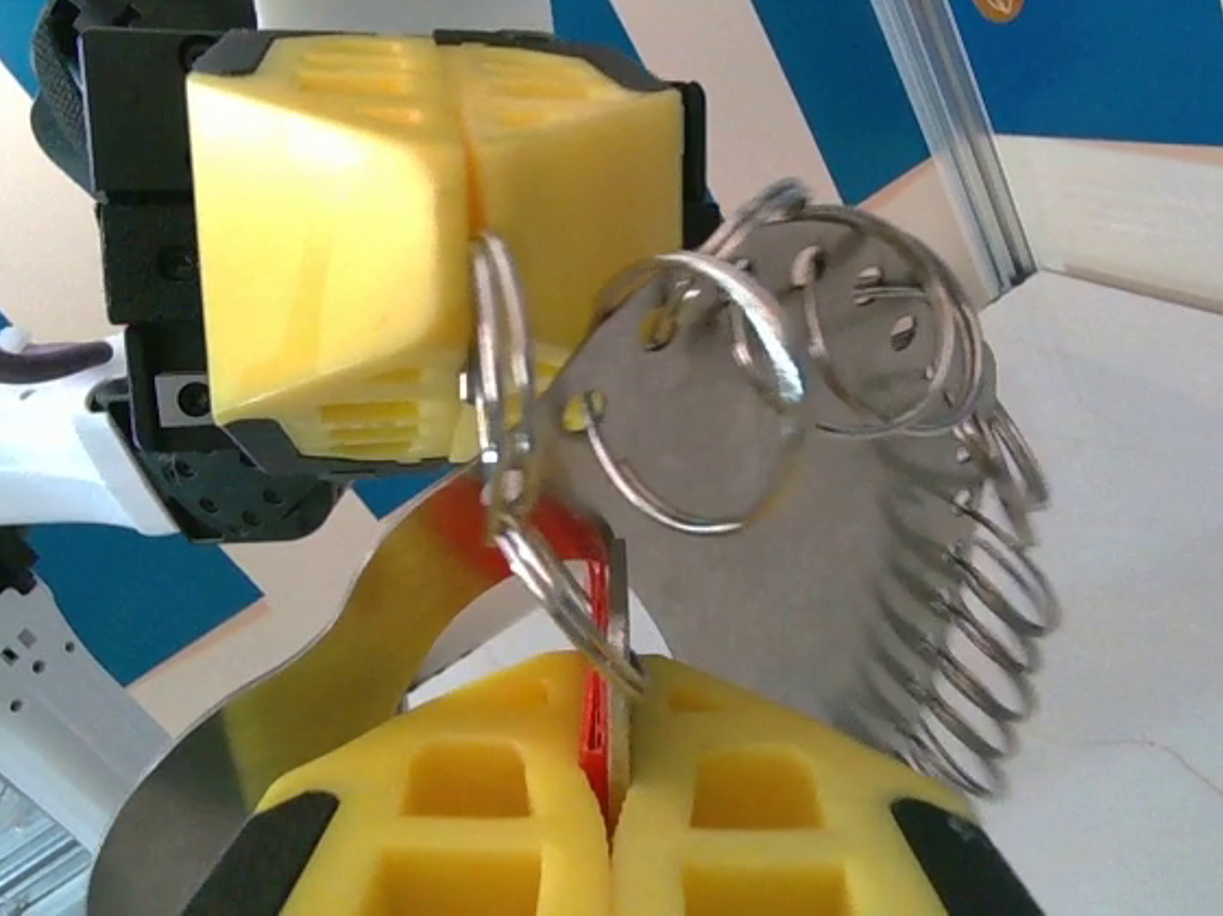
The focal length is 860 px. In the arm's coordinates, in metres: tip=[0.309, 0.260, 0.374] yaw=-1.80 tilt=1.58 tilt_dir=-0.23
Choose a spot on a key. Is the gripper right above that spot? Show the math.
Key: pixel (607, 690)
Going straight down, the gripper lands at: (614, 698)
Offset right in the picture: about 0.005 m
Offset up in the picture: about -0.011 m
Picture right, in the arm's axes = (cos(yaw), sin(yaw)) = (cos(-1.80), sin(-1.80)) = (-0.227, -0.974)
Picture up, in the arm's axes = (-sin(yaw), cos(yaw)) = (0.974, -0.227)
Move = offset right * picture right + offset up * picture up = 0.005 * (-0.227, -0.974) + (-0.011) * (0.974, -0.227) = (-0.012, -0.002) m
Goal = tip + move = (0.309, 0.260) + (-0.012, -0.002) = (0.297, 0.258) m
Length of the move = sqrt((-0.012)^2 + (-0.002)^2) = 0.012 m
Lined up (within 0.02 m)? 0.012 < 0.02, so yes
